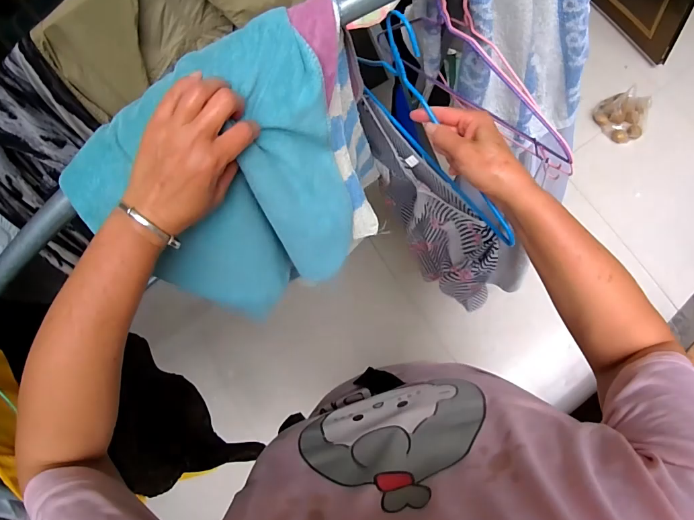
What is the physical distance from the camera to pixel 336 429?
347 millimetres

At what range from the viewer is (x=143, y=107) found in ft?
1.019

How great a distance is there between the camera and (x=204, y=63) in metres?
0.303

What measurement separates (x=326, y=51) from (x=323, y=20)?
0.028m

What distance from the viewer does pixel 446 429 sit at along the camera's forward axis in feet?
1.011

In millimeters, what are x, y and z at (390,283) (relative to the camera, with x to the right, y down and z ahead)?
(151, 82, 1438)

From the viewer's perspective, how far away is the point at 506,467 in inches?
9.75

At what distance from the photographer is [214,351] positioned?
62.70 inches

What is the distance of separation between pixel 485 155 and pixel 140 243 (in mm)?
316

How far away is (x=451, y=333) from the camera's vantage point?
56.91 inches

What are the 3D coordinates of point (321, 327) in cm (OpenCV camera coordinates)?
(-9.6, 24.6, 150.2)

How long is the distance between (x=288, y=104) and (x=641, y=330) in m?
0.386

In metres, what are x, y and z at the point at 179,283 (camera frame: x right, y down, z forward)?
(-0.195, 0.033, 0.452)

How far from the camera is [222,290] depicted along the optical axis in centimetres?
50.1

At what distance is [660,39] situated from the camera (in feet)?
4.599
